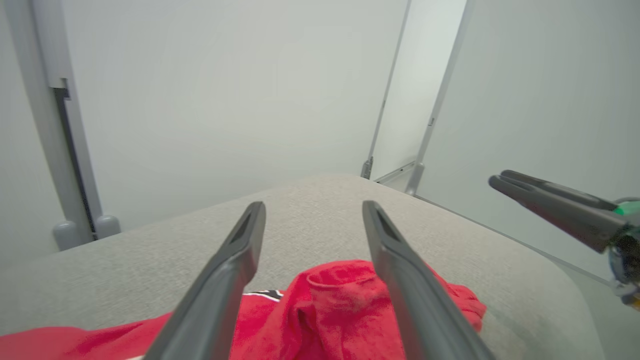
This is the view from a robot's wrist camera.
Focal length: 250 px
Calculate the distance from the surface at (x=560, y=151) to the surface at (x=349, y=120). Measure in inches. Approximately 27.6 in
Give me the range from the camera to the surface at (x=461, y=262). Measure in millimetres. Approximately 361 mm
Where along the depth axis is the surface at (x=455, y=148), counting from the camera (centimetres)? Approximately 95.2 cm
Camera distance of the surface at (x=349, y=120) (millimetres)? Approximately 990 mm
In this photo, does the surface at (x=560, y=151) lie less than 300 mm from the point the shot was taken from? No
